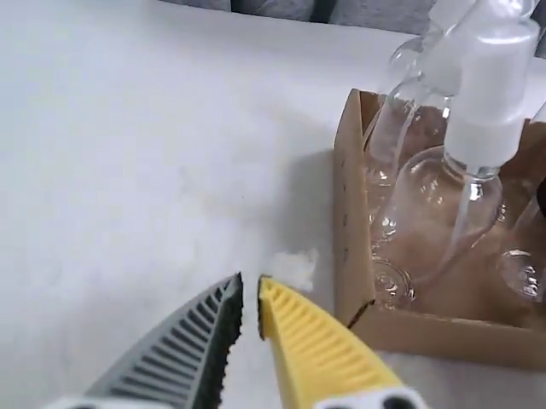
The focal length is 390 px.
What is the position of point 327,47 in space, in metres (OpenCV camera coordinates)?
(0.053, -0.134, 0.337)

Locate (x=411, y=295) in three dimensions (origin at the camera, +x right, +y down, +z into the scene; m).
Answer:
(0.077, 0.050, 0.206)

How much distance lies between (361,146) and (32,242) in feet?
0.58

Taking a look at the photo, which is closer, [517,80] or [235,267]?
[517,80]

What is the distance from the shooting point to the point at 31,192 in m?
0.21

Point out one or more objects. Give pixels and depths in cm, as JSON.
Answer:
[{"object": "box", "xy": [349, 214], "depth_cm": 20.1}]

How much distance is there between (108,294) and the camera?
187mm

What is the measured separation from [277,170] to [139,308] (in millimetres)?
115

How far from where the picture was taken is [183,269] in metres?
0.20

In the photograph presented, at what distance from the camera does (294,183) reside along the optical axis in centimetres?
24.2

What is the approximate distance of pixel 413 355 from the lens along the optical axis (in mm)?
191

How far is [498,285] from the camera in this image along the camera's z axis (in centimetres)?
22.3

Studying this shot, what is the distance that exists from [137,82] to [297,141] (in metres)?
0.12

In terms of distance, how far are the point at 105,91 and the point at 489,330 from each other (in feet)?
0.86

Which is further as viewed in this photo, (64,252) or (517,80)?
(64,252)

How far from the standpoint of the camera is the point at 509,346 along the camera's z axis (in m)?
0.17

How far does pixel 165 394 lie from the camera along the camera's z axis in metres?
0.08

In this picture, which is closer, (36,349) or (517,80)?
(517,80)
